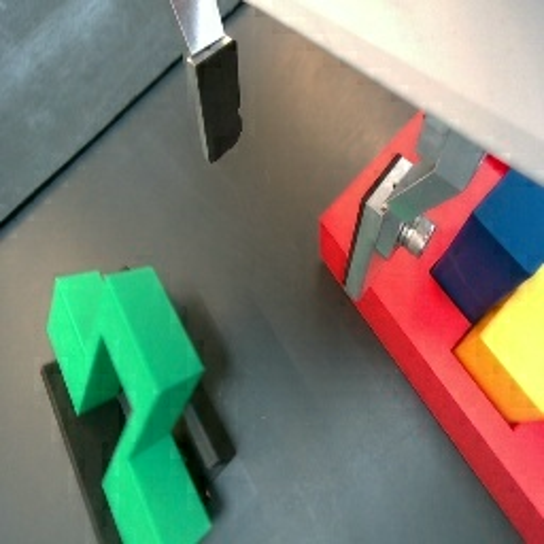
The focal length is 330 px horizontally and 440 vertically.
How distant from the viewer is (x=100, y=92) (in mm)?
322

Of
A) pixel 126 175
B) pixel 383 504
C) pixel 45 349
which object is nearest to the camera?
pixel 383 504

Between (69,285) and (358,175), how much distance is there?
0.760 ft

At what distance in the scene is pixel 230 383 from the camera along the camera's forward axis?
252 mm

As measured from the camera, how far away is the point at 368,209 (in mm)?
96

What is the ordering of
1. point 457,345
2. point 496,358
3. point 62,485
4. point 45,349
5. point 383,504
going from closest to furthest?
point 496,358, point 457,345, point 383,504, point 62,485, point 45,349

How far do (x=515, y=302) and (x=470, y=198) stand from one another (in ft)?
0.21

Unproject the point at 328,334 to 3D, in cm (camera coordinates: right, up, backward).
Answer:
(4.7, -3.6, -24.9)

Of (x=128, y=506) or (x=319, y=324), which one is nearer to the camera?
(x=128, y=506)

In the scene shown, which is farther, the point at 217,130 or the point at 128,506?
the point at 128,506

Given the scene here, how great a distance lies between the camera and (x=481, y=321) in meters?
0.17

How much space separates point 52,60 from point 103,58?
0.04 m

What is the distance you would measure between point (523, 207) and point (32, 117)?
0.38m

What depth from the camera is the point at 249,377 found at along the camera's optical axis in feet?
0.82

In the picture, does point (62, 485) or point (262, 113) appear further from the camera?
point (262, 113)

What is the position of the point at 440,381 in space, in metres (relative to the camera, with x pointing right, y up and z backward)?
(0.096, -0.045, -0.181)

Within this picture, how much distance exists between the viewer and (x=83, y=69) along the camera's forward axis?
0.31 m

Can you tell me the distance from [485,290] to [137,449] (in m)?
0.20

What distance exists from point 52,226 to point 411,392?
332mm

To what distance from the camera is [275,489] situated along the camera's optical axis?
0.23 m

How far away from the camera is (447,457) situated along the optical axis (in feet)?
0.71

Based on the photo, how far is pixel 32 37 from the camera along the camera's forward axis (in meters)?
0.30

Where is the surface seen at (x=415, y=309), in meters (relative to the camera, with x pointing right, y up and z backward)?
(0.087, -0.017, -0.192)
